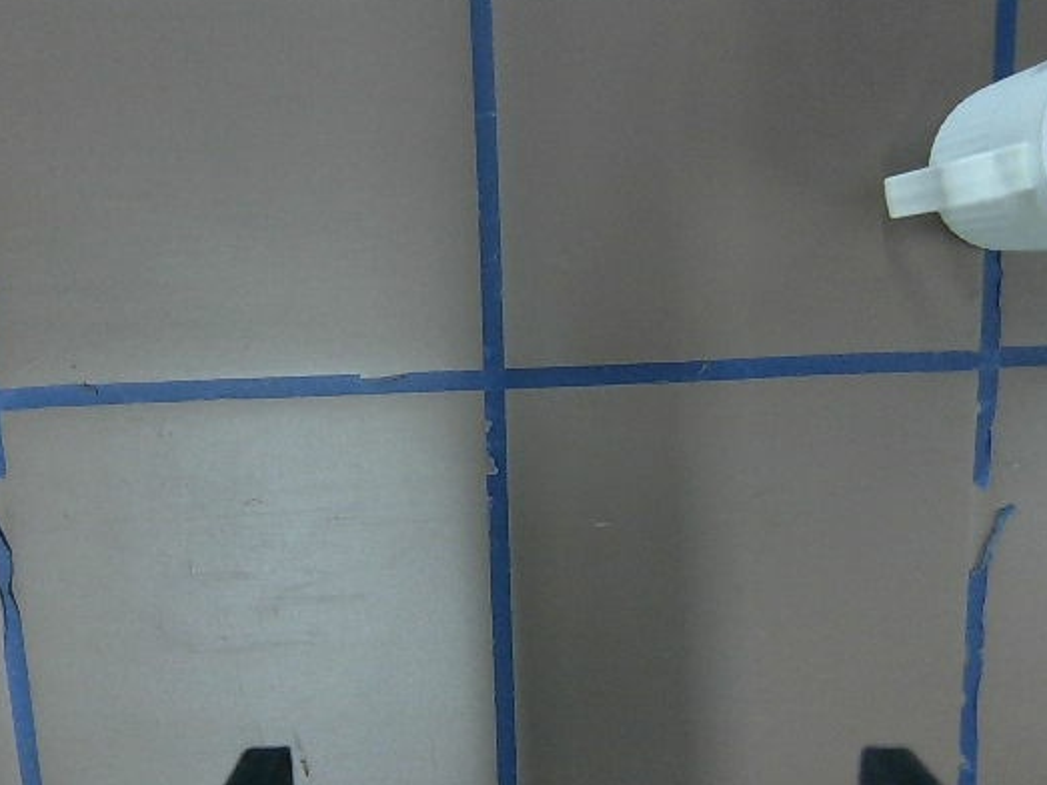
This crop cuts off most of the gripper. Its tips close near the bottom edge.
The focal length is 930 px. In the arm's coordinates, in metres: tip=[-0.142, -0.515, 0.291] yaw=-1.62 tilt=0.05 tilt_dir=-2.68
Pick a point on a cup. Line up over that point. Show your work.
Cup: pixel (1027, 173)
Going straight down, the gripper lands at: (508, 466)
Gap right in the picture: about 0.193 m
Gap up in the picture: about 0.126 m
Picture right, in the arm's axes = (cos(yaw), sin(yaw)) = (cos(-1.62), sin(-1.62)) = (-0.049, -0.999)
Picture up, in the arm's axes = (-sin(yaw), cos(yaw)) = (0.999, -0.049)
Move = gap right * picture right + gap up * picture up = 0.193 * (-0.049, -0.999) + 0.126 * (0.999, -0.049) = (0.116, -0.199) m
Target = tip + move = (-0.142, -0.515) + (0.116, -0.199) = (-0.026, -0.714) m
Length of the move = sqrt(0.116^2 + (-0.199)^2) = 0.230 m
Lined up before the move (within 0.02 m)? 0.230 >= 0.02, so no
